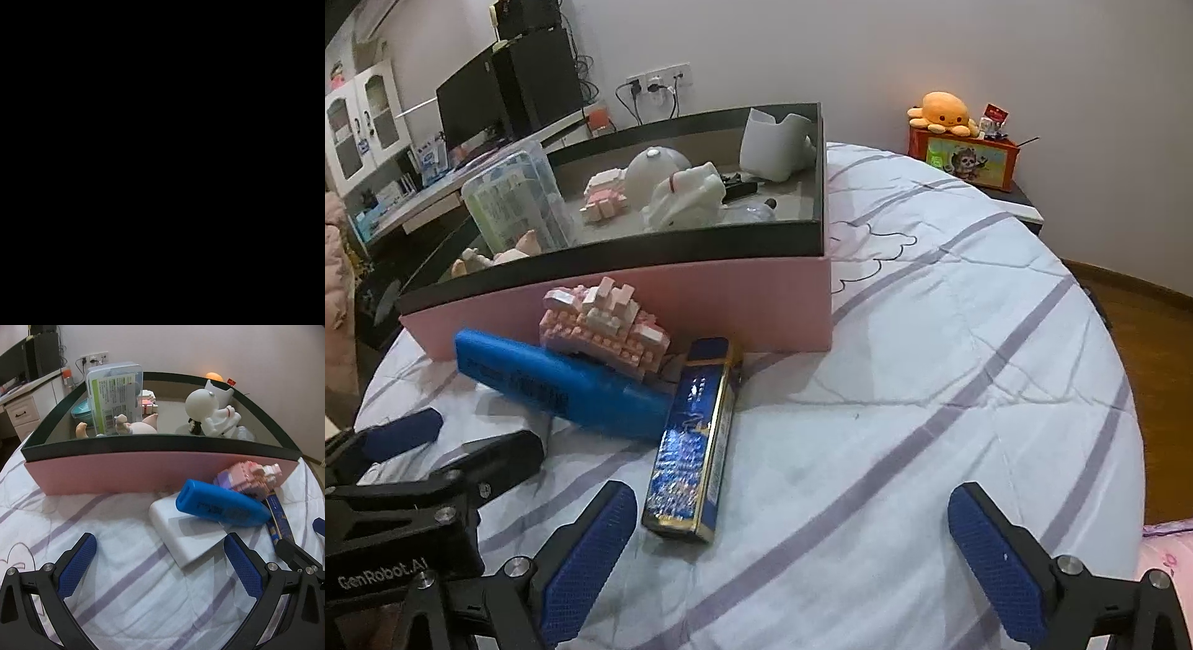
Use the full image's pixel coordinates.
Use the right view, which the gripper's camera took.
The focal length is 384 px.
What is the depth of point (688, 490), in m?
0.112
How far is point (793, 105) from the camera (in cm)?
26.2
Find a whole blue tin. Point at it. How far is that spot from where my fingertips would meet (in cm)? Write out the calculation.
Where the fingertips would meet: at (793, 484), depth: about 12.9 cm
Whole blue tin: at (693, 445), depth: about 12.2 cm
Ahead = object depth - fingertip depth = 12.2 - 12.9 = -0.7 cm
Right of the fingertips: about -3.3 cm
Down from the fingertips: about -1.5 cm
Straight-line distance = sqrt(ahead^2 + right^2 + down^2) = sqrt((-0.7)^2 + (-3.3)^2 + (-1.5)^2) = 3.7 cm
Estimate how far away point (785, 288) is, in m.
0.135
